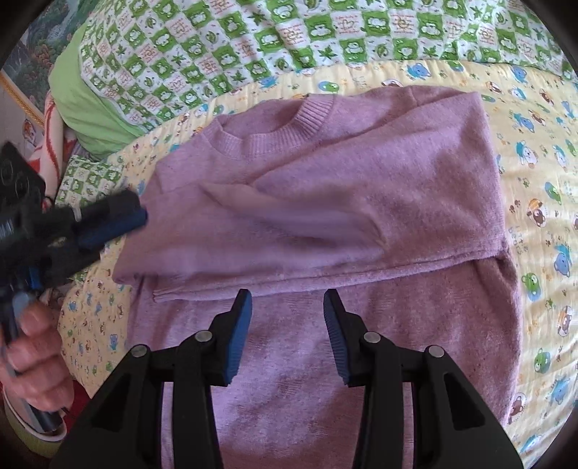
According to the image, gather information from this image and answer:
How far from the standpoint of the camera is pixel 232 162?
25.2 centimetres

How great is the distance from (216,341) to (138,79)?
1.481ft

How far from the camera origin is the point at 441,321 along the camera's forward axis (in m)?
0.13

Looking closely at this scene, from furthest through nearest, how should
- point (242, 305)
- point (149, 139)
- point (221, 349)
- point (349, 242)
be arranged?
point (149, 139) → point (349, 242) → point (242, 305) → point (221, 349)

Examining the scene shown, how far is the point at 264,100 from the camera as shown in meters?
0.27

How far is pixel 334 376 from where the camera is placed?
0.15 metres

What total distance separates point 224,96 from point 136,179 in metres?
0.24

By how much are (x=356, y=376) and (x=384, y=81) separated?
0.32 m

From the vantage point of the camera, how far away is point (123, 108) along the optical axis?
0.32m

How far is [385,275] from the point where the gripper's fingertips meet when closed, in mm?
80

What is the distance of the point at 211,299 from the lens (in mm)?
215

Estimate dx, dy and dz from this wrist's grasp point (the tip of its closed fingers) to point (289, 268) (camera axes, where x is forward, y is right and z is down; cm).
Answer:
(6.6, 0.2, -1.0)

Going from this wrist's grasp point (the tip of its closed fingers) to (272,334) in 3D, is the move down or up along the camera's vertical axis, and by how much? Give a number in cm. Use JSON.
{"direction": "down", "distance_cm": 4.6}

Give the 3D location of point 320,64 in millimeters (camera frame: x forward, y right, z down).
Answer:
(255, 50, -261)

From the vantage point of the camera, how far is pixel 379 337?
7.4 centimetres

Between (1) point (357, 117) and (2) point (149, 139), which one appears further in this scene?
(2) point (149, 139)

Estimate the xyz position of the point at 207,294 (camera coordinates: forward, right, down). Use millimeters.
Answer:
(213, -81, 58)

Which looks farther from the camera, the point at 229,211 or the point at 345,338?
the point at 229,211

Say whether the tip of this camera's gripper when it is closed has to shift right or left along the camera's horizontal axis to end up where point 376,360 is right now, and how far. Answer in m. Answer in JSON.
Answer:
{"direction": "right", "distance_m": 0.029}

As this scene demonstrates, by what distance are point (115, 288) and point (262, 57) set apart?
46.7cm

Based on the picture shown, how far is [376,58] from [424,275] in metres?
0.30

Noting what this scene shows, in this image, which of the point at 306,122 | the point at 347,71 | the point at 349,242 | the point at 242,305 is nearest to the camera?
the point at 242,305

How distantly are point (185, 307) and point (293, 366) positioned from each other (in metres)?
0.14

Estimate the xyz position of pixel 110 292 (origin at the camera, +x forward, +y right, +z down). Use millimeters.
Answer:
(324, -342, 105)

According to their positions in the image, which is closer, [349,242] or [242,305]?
[242,305]

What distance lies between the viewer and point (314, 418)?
139mm

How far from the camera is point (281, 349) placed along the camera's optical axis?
0.566ft
